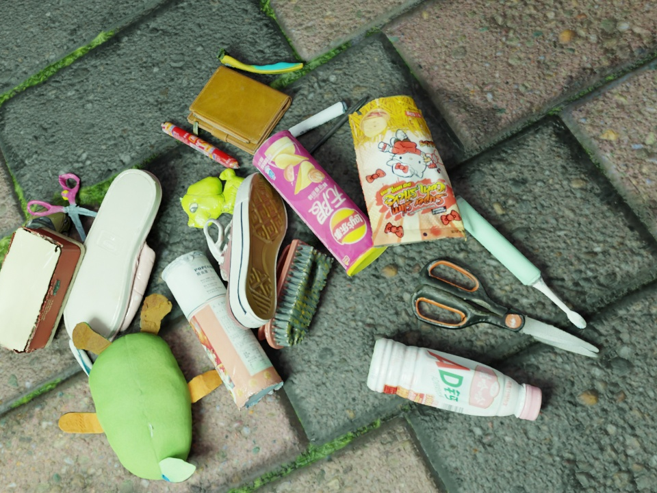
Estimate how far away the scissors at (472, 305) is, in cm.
79.1
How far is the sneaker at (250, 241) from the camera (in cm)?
84.8
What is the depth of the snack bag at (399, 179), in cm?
82.7
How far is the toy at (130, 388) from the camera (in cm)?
84.3
